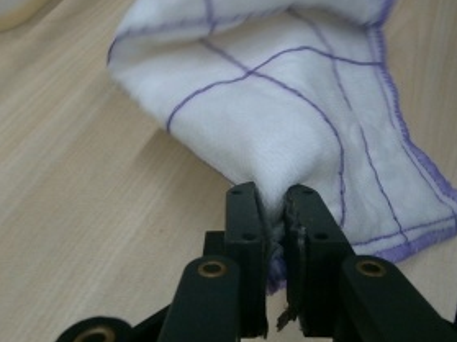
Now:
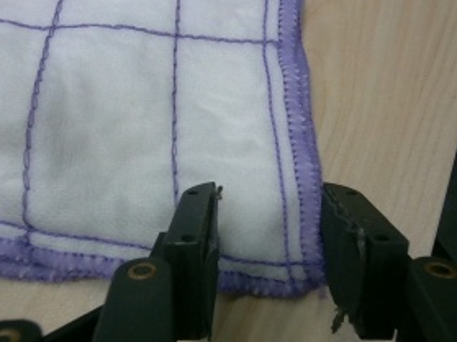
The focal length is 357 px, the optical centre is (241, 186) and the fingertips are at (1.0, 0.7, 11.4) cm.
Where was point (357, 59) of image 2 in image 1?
[412, 110]
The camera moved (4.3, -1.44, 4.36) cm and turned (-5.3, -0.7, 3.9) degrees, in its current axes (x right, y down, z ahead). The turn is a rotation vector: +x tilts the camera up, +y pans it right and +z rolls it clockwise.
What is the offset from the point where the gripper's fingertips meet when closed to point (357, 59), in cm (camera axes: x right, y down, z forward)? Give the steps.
In image 1: (412, 110)
Lens distortion: small
Corrected for the turn = (412, 110) rotated by (5.3, 0.7, -3.9) degrees = (415, 62)
Disparity in x = 415 - 357 = 58 px
Pixels from centre = 415 - 241 = 174 px
Depth = (focal length · move right - pixels from centre · move ahead) / disparity = (357 · 4.3 - 174 · 4.36) / 58 = (1535.1 - 758.64) / 58 = 776.46 / 58 = 13.4 cm
Right of the camera = (x - centre x) · depth / focal length = (357 - 241) · 13.4 / 357 = 4.4 cm
Down from the camera = (y - centre y) · depth / focal length = (59 - 186) · 13.4 / 357 = -4.8 cm
Offset = (right, down, depth) - fingertips = (4.4, -4.8, 13.4) - (1.0, 0.7, 11.4) = (3.4, -5.5, 2.0) cm
Between the fingers? no
